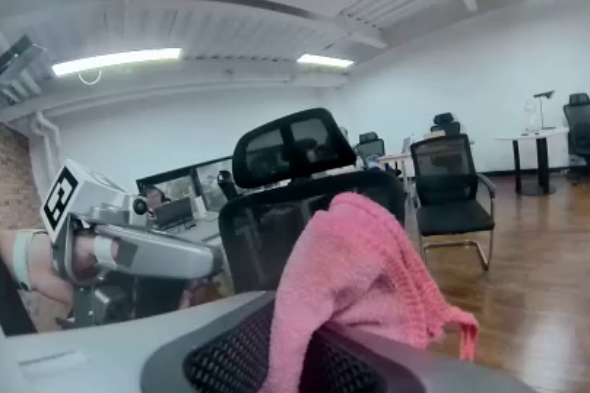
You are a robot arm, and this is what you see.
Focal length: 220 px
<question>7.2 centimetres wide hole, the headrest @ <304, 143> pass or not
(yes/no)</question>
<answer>No</answer>
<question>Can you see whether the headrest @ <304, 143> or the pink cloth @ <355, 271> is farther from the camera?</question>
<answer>headrest</answer>
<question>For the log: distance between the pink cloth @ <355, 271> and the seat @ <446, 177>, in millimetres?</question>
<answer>1913</answer>
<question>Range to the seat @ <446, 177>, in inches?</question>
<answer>61.1</answer>
